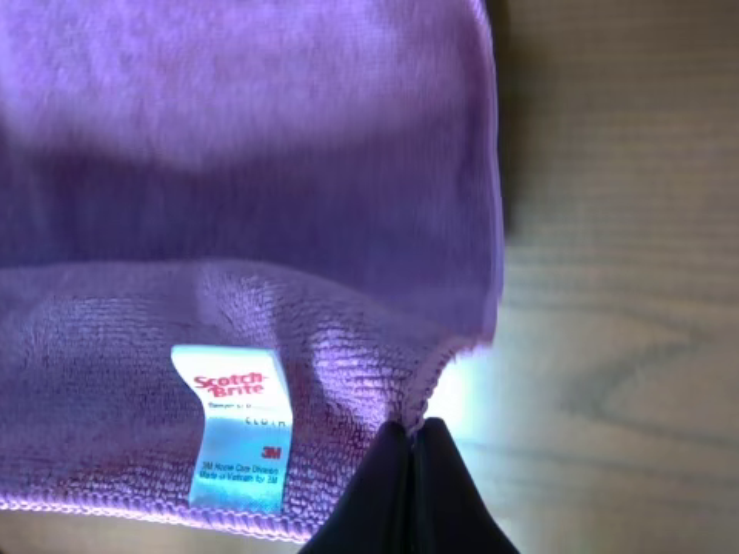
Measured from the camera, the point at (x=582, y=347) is 20.8 cm away.
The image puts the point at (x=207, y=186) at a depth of 21.6 cm.
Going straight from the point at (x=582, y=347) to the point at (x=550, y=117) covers 9.7 cm.
